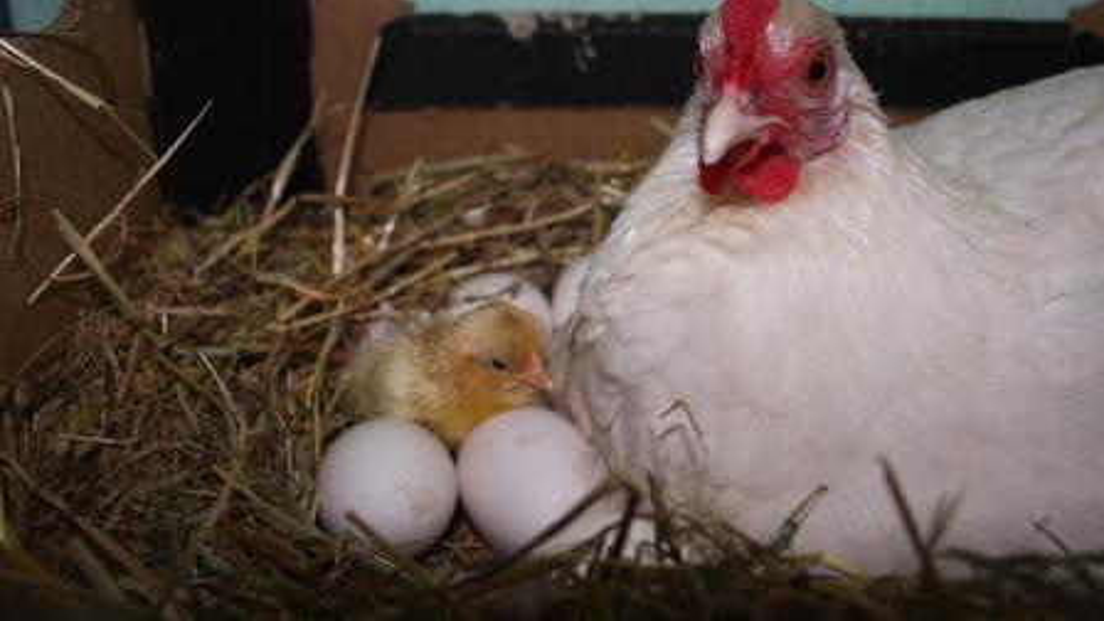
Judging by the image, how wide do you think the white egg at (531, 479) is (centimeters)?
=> 4.3
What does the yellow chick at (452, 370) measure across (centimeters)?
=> 4.1
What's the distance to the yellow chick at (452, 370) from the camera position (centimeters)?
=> 43.3
